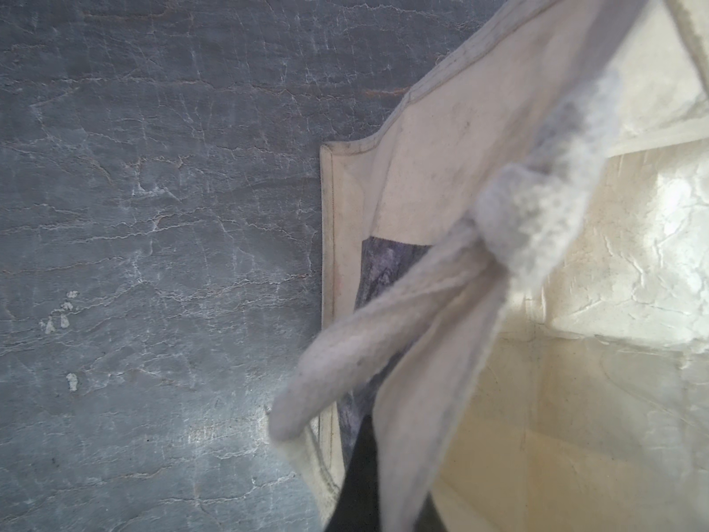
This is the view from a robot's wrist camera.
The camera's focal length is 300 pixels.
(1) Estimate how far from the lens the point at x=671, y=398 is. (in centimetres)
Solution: Approx. 21.4 centimetres
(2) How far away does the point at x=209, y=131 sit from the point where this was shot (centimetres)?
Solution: Approx. 28.7 centimetres
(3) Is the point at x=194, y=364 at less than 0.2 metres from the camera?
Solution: No
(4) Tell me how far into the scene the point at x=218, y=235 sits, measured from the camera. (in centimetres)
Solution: Approx. 29.2 centimetres
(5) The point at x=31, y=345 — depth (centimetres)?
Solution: Approx. 26.4 centimetres
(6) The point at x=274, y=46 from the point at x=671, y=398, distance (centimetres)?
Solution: Approx. 44.8 centimetres
